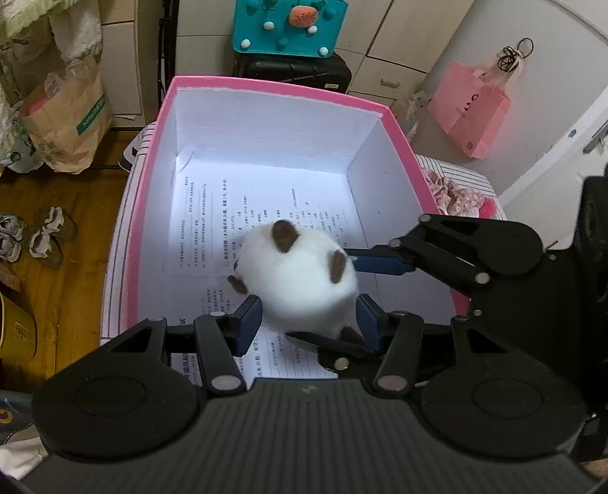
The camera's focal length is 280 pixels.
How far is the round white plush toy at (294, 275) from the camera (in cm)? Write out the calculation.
Real span ≈ 6.3 cm
Endpoints: (287, 332), (301, 226)
Span in pixels = √((301 - 287)² + (332 - 226)²) = 107 px
Distance from the camera = focal length × real span / span in pixels = 280 × 6.3 / 107 = 16.5 cm
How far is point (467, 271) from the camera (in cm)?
13.3
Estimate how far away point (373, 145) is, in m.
0.28
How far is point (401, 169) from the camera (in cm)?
24.2
